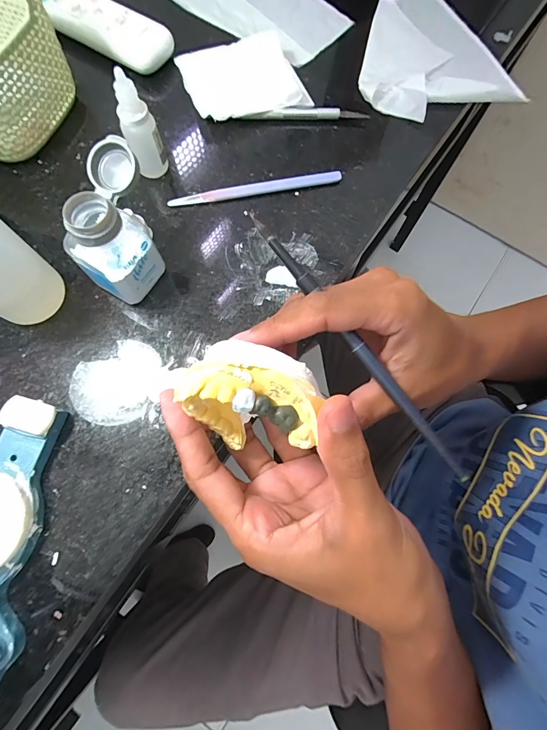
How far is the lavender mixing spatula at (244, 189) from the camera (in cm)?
27.9
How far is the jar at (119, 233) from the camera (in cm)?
22.6
